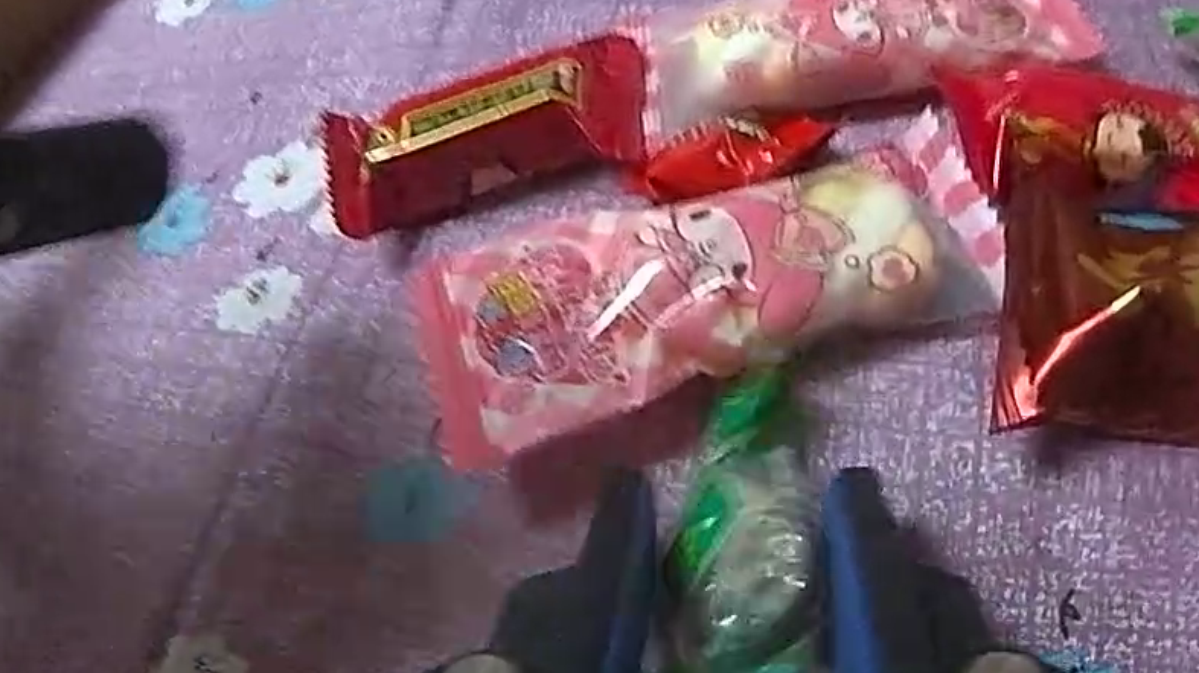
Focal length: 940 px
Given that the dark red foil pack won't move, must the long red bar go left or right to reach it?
right
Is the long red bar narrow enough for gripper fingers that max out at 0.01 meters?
No.
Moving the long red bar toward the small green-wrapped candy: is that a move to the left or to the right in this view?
right
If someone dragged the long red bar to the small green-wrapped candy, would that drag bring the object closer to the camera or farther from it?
closer
